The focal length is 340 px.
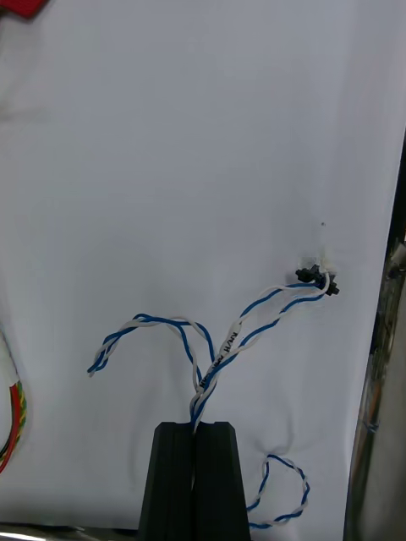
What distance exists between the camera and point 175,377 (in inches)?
5.45

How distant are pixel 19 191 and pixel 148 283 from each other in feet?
0.195

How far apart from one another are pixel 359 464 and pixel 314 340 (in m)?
0.060

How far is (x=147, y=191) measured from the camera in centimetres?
12.3

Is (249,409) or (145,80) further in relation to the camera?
(249,409)

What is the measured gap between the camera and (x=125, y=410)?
142mm

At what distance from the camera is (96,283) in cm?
13.1

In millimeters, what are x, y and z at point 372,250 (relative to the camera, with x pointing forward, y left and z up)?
(126, -67, 7)

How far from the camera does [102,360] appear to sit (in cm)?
13.8

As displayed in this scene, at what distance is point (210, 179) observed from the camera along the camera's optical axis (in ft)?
0.399

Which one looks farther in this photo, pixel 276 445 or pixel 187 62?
pixel 276 445

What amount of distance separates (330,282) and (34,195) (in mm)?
117

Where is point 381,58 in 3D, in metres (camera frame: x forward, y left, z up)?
(0.112, -0.063, 0.072)

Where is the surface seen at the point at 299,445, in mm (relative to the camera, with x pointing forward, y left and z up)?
(143, -45, -76)

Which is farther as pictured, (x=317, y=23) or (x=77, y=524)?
(x=77, y=524)

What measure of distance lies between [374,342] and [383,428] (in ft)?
0.110

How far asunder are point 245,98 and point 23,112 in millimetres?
79

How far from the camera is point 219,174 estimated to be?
0.398 ft

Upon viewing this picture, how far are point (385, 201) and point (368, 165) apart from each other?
0.049ft

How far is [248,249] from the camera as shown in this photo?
4.99 inches

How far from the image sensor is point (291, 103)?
0.379ft
